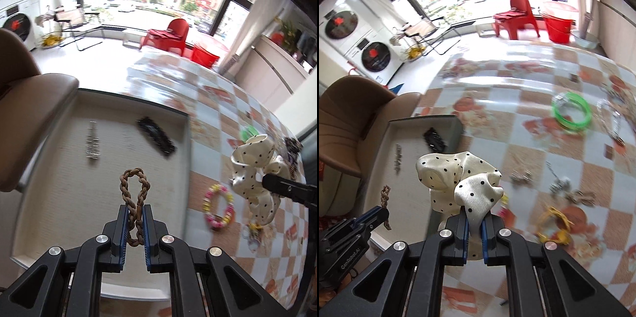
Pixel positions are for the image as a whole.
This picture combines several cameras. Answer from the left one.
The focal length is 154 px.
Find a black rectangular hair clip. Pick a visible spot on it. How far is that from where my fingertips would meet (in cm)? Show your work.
Where the fingertips would meet: at (135, 209), depth ≈ 13.1 cm
Black rectangular hair clip: at (156, 136), depth ≈ 24.8 cm
Ahead = object depth - fingertip depth = 24.8 - 13.1 = 11.7 cm
Right of the fingertips ≈ 3.5 cm
Down from the fingertips ≈ -8.9 cm
Distance = sqrt(ahead^2 + right^2 + down^2) = sqrt(11.7^2 + 3.5^2 + (-8.9)^2) = 15.1 cm
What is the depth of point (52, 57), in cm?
120.9
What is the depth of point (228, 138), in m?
0.296
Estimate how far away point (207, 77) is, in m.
0.375
